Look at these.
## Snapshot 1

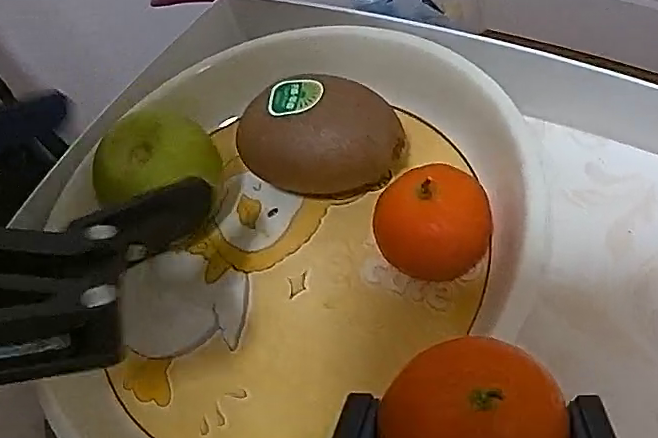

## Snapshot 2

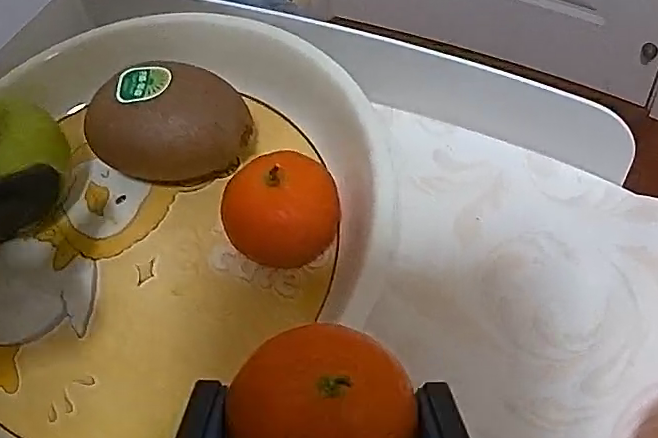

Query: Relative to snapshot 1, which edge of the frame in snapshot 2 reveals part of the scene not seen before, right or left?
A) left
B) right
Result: B
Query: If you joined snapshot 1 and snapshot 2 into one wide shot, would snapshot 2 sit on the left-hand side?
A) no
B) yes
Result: A
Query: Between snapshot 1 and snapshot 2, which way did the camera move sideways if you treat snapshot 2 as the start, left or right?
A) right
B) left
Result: B
